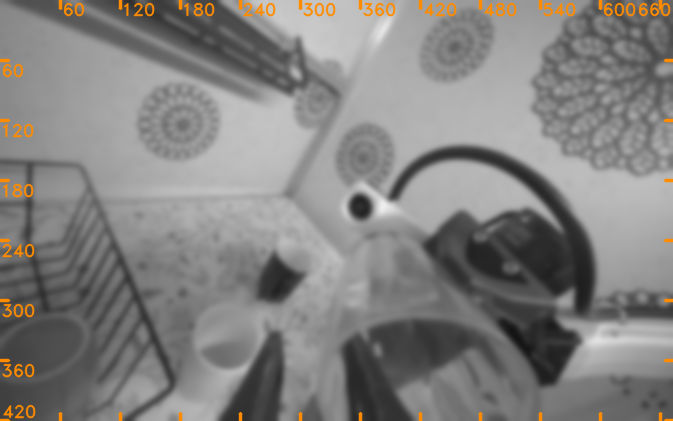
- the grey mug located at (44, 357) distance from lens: 18 centimeters
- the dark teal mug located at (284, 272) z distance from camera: 44 centimeters
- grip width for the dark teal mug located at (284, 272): 8 centimeters
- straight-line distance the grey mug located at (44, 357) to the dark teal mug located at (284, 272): 30 centimeters
